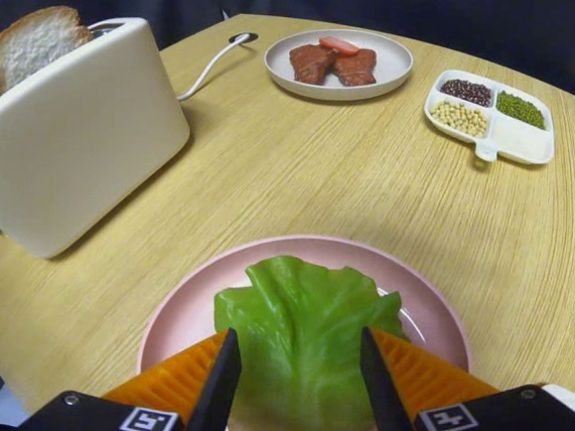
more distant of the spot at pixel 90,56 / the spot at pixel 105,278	the spot at pixel 105,278
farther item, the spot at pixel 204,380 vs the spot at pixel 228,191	the spot at pixel 228,191
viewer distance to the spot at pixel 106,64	199 millimeters
